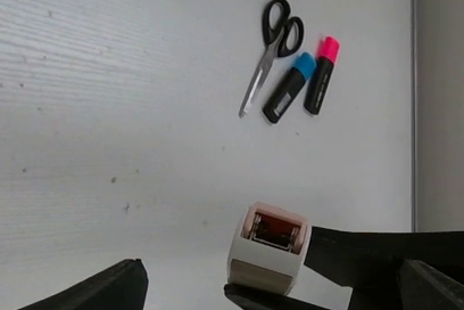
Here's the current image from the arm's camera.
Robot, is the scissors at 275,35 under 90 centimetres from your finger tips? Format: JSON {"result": true}
